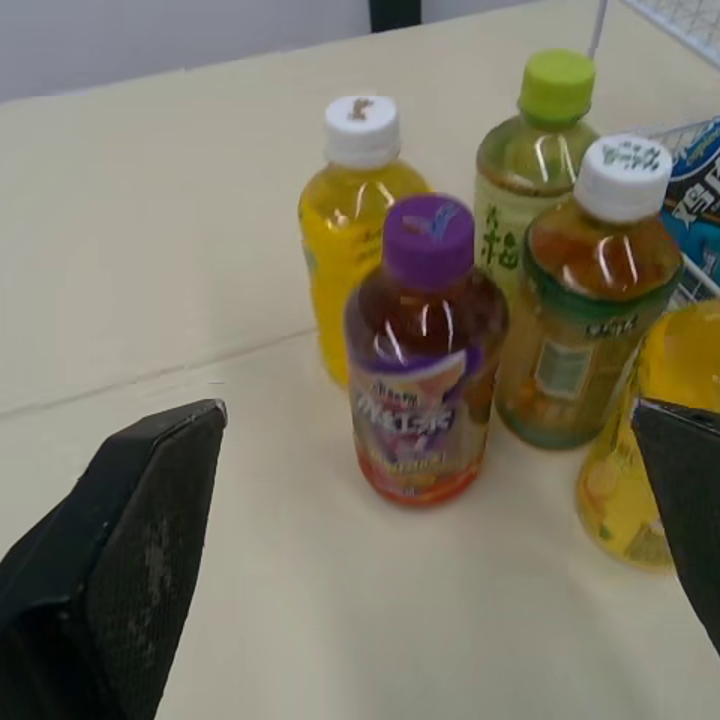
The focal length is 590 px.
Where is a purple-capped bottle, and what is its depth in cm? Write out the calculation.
Location: (425, 318)
Endpoints: (345, 334), (497, 363)
Apparent size = sqrt((497 - 345)^2 + (363 - 334)^2) = 155 px
Real size ≈ 5.6 cm
Distance = focal length * real size / apparent size = 590 * 5.6 / 155 = 21.3 cm
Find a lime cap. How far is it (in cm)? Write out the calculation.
Location: (558, 75)
Endpoints: (550, 121), (564, 50)
Apparent size = sqrt((564 - 550)^2 + (121 - 50)^2) = 72 px
Real size ≈ 3.1 cm
Distance = focal length * real size / apparent size = 590 * 3.1 / 72 = 25.4 cm
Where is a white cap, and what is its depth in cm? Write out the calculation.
Location: (624, 171)
Endpoints: (580, 166), (665, 191)
Apparent size = sqrt((665 - 580)^2 + (191 - 166)^2) = 89 px
Real size ≈ 2.9 cm
Distance = focal length * real size / apparent size = 590 * 2.9 / 89 = 19.2 cm
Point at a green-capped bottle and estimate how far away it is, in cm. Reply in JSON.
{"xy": [602, 261], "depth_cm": 21.4}
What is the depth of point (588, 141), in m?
0.26
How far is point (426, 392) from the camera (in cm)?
21.0
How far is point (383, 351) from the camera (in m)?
0.20
